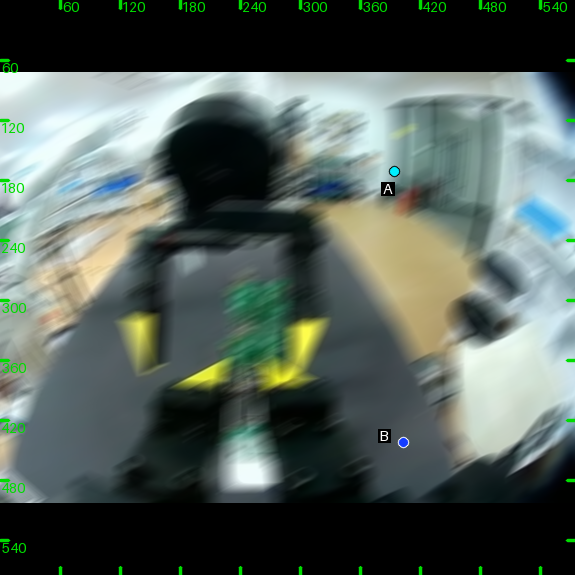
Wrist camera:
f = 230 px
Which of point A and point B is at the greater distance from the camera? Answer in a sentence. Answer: Between point A and point B, the more distant from the lens is point A.
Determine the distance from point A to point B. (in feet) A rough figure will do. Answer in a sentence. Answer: The real-world distance between point A and point B is approximately 17 feet.
